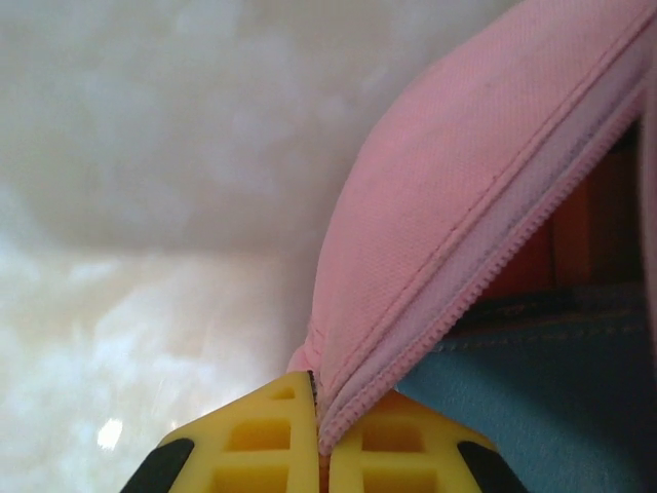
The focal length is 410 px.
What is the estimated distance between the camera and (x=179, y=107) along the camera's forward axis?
0.121 metres

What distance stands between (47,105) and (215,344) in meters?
0.088

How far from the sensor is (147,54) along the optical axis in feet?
0.384

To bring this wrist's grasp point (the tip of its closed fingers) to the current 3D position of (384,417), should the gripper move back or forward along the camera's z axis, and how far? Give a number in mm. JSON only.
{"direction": "back", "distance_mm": 23}

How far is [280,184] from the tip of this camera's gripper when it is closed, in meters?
0.068

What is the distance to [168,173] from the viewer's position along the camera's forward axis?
0.124 m

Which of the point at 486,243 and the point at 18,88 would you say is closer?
the point at 486,243

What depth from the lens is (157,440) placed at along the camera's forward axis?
138 mm

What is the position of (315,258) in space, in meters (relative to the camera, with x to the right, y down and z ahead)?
(-0.002, 0.003, 0.137)

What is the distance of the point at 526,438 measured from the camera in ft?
0.401

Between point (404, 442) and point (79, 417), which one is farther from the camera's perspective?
point (79, 417)

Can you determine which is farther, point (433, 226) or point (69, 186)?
point (69, 186)

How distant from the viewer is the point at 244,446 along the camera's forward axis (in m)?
0.070

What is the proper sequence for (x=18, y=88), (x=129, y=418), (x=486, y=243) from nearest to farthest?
(x=486, y=243) → (x=18, y=88) → (x=129, y=418)

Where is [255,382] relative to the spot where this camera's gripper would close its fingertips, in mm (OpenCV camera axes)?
(-24, 12, 47)

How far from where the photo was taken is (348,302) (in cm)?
7.3

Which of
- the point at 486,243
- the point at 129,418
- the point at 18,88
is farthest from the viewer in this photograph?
the point at 129,418

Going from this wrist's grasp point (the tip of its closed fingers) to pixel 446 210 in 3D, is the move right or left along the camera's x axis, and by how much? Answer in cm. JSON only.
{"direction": "right", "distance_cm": 1.9}

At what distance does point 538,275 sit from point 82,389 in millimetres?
160

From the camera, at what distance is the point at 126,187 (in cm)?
12.2

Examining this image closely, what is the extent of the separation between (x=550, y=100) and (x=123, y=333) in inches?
5.14

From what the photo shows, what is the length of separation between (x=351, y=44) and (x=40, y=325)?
0.431 feet

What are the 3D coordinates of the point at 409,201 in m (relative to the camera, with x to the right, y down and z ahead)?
(0.015, -0.008, 0.071)

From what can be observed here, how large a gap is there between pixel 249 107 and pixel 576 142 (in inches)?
3.64

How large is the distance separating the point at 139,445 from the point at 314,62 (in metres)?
0.140

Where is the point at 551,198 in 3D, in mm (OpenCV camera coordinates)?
(35, -8, 61)

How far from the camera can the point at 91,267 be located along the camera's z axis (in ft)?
0.409
